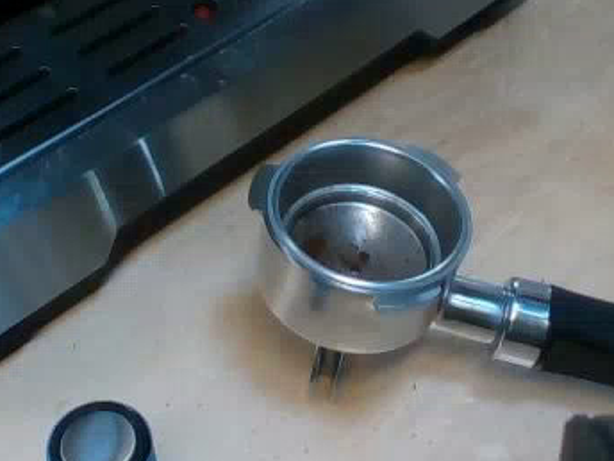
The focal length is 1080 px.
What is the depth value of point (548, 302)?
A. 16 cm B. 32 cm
B
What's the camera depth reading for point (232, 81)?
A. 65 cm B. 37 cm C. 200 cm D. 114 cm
B
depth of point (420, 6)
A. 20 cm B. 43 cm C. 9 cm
B
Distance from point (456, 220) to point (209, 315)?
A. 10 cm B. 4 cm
A
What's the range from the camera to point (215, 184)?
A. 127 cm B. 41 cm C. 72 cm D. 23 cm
B
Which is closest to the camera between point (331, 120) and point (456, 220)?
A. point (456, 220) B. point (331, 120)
A
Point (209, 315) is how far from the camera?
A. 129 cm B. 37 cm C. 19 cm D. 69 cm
B
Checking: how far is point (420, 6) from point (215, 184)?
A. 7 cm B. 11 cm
B
